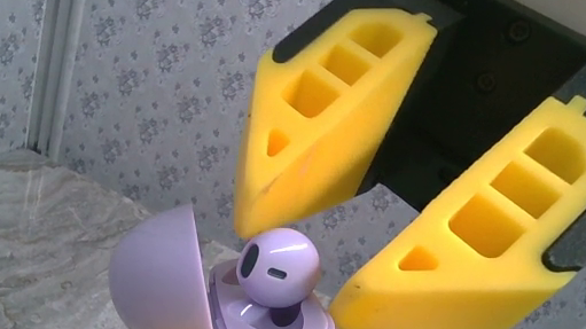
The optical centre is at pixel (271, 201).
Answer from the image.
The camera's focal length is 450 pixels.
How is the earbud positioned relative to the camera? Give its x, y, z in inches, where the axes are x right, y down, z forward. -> (0.0, 0.5, 3.3)
